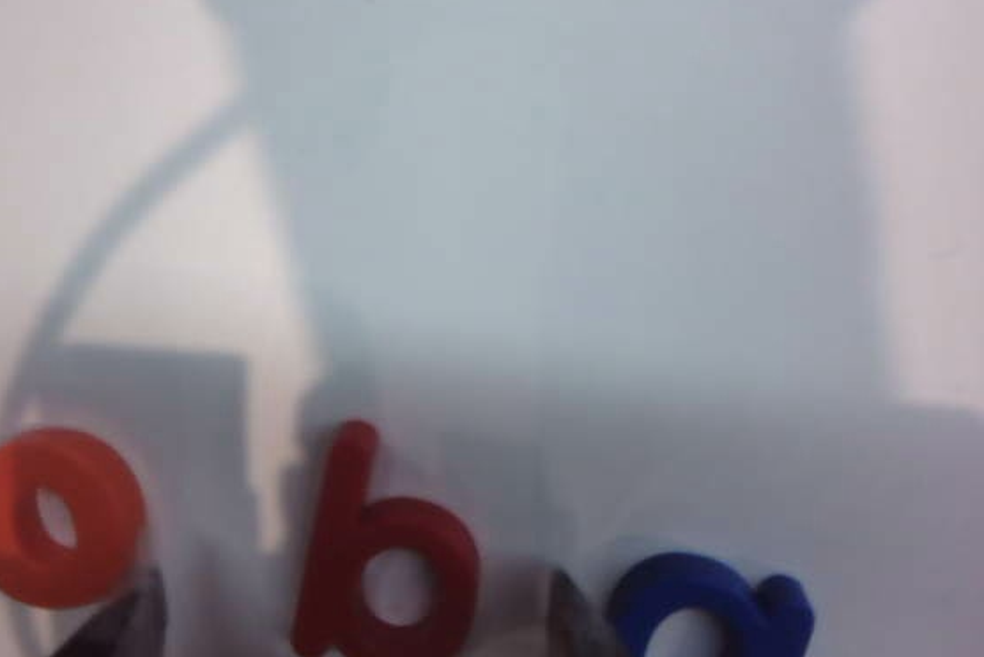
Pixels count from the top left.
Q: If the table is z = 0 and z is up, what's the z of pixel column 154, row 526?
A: 0.0 inches
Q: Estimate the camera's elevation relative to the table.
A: 3.8 inches
